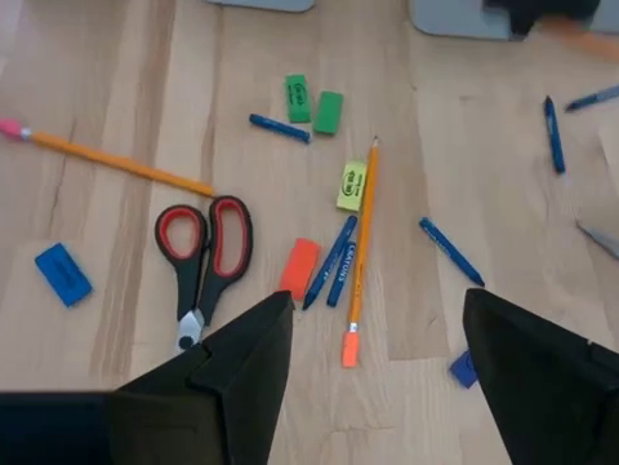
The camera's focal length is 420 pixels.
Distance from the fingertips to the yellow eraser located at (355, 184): twenty-six centimetres.
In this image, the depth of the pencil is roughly thirty-four centimetres.
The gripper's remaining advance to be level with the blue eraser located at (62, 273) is eighteen centimetres.
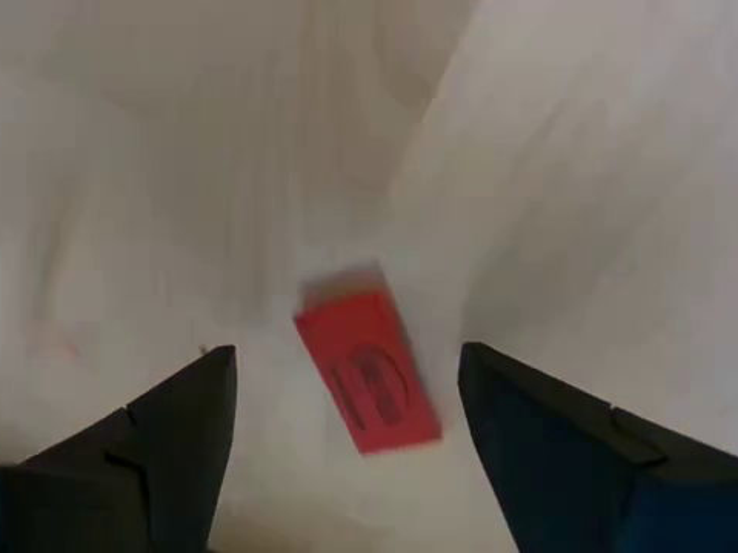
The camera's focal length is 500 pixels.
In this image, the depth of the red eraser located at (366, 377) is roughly twelve centimetres.
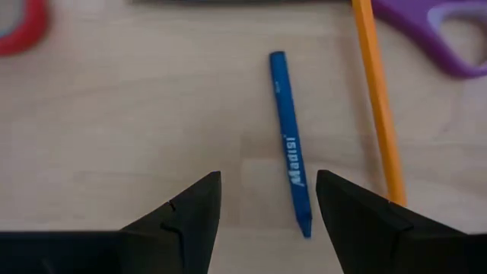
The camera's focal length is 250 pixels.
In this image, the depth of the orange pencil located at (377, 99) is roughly eleven centimetres.
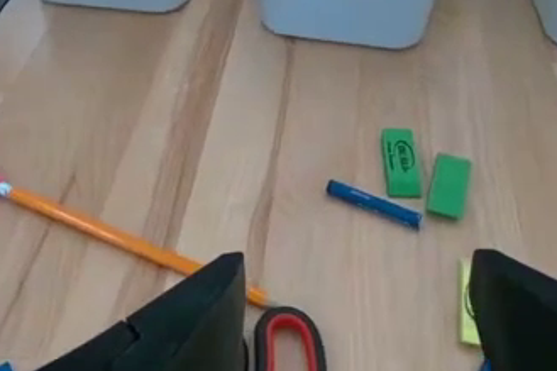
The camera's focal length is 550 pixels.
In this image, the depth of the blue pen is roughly thirty-one centimetres.
